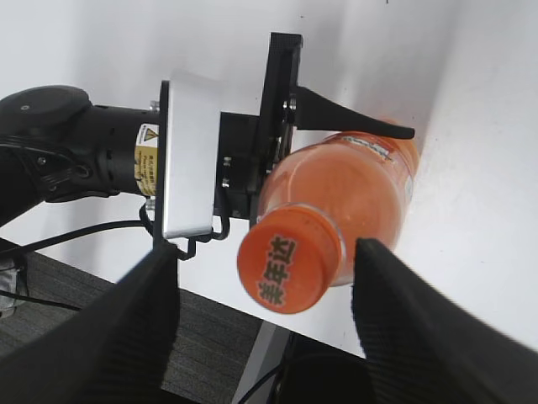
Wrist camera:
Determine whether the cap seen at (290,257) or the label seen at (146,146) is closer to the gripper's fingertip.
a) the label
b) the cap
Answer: b
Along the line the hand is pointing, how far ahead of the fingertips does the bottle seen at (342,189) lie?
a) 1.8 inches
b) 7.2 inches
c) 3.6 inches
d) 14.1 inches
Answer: a
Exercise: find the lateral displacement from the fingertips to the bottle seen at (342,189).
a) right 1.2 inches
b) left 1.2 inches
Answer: a
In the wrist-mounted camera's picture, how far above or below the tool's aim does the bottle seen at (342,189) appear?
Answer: Up 0.2 inches.
